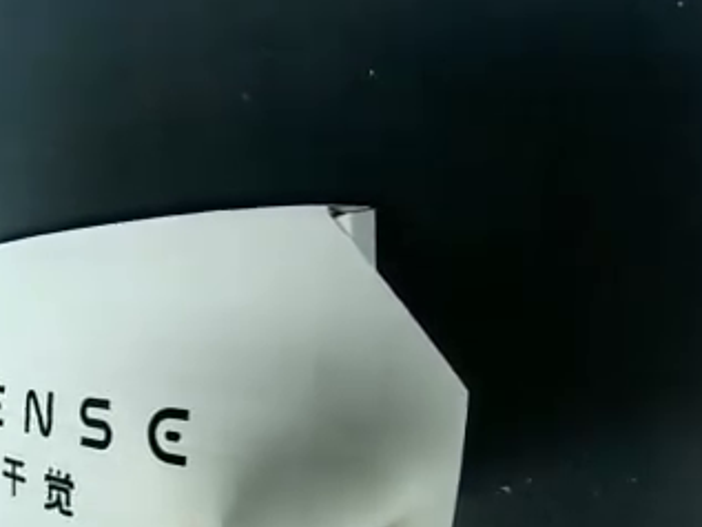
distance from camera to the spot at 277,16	147 millimeters
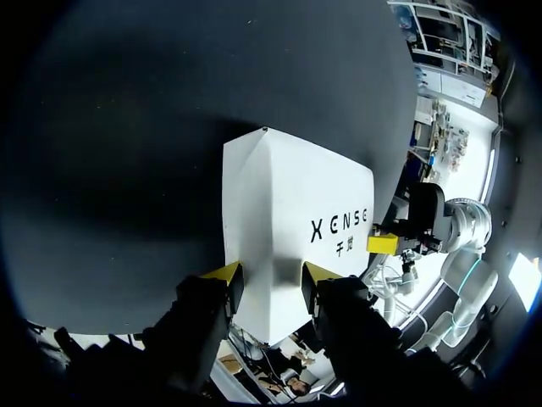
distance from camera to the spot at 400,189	3050 millimeters
